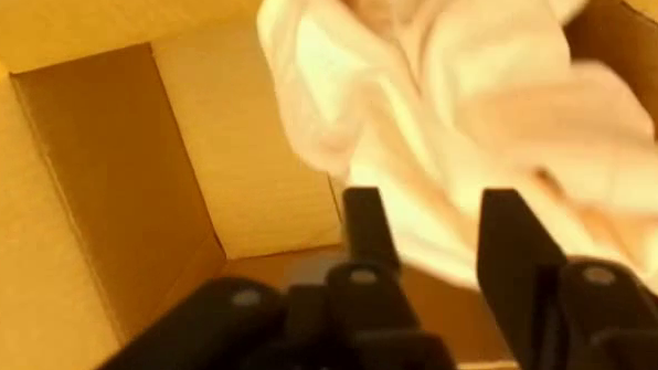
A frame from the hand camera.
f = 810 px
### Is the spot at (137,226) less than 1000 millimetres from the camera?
yes

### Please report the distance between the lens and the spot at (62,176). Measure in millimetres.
477

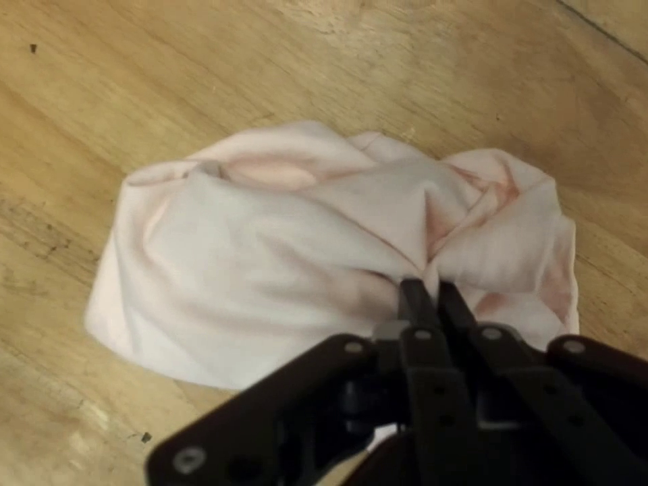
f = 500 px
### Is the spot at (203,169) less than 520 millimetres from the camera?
yes

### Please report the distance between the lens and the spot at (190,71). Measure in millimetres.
255

